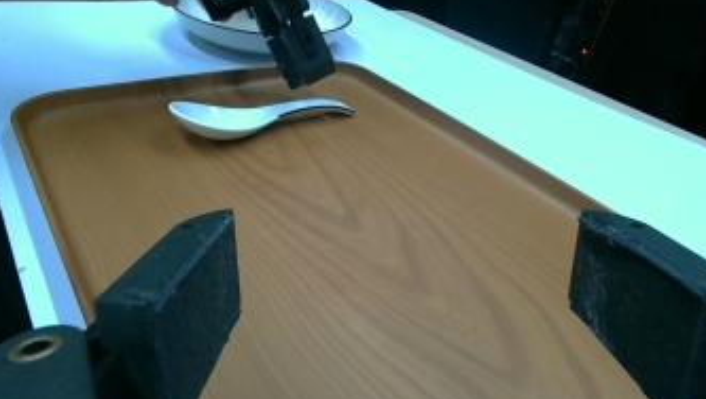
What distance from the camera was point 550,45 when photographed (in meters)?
1.364

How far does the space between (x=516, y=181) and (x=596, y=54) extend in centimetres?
125.5

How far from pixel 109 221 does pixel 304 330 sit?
0.377 feet

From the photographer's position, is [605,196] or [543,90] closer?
[605,196]

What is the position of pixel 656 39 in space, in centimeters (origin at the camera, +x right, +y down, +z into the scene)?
(83.1, -43.9, 123.8)

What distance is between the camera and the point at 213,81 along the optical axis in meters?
0.365

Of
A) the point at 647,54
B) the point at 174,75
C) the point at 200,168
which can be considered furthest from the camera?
the point at 647,54

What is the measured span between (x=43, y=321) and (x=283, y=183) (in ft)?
0.439

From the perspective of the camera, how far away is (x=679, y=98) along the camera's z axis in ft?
4.160

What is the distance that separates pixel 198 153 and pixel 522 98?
0.314 metres

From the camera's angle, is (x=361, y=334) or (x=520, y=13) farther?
(x=520, y=13)

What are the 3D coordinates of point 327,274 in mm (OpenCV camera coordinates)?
(-12, 35, 214)

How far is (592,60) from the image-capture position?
1.339m

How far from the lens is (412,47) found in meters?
0.541

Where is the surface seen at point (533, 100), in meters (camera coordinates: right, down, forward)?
(0.176, -0.096, 0.446)

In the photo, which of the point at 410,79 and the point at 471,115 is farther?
the point at 410,79

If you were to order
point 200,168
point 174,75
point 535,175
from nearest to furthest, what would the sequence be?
point 200,168 → point 535,175 → point 174,75

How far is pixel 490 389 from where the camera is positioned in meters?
0.173

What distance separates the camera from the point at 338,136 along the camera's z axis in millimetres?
327

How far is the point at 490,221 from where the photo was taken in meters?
0.266

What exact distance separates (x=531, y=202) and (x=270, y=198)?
161 mm

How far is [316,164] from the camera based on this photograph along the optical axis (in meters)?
0.293

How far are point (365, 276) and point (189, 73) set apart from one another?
10.59 inches
